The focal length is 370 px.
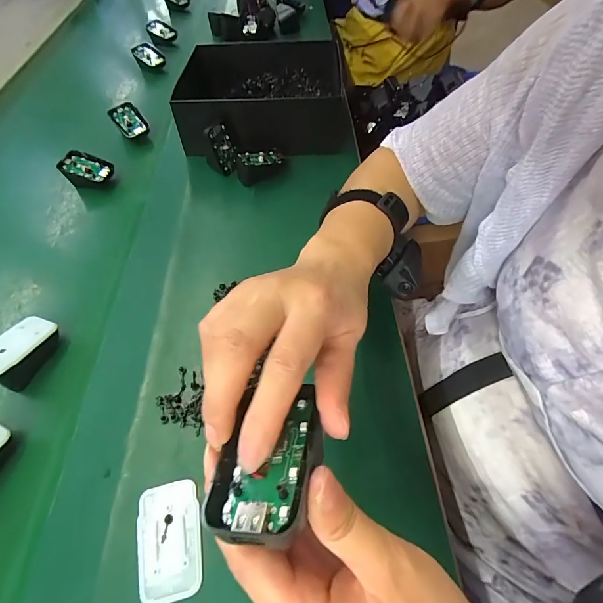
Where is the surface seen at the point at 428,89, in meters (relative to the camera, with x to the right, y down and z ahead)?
(0.270, -0.455, 0.768)

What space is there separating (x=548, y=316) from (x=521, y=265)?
0.134 ft

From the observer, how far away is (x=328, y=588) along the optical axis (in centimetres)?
16.9

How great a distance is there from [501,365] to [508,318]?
8.4 cm

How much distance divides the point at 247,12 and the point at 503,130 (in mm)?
687

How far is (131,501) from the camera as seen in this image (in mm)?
302

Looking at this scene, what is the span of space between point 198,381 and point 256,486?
0.656 ft

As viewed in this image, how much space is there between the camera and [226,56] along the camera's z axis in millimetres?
538

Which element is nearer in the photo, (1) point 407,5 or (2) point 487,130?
(2) point 487,130

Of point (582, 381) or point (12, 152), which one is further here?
point (12, 152)

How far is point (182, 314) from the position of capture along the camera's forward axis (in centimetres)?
38.0

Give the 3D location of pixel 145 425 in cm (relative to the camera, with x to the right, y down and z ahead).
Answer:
(-13.7, 10.6, 32.8)

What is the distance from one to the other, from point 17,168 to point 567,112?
861 mm

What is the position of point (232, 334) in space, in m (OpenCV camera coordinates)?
(-0.032, 0.014, 0.168)

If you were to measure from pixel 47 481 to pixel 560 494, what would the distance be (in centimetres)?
39.5

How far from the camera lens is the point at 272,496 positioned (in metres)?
0.162

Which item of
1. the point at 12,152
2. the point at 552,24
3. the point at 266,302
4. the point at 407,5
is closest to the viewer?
the point at 266,302

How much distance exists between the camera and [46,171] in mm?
721

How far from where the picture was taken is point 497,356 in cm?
34.0

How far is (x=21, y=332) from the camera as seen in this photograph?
1.148ft

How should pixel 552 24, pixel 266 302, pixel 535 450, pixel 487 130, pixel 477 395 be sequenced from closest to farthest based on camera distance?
pixel 266 302
pixel 552 24
pixel 487 130
pixel 535 450
pixel 477 395

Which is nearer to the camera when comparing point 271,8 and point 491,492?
point 491,492

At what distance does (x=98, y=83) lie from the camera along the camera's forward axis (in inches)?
35.97
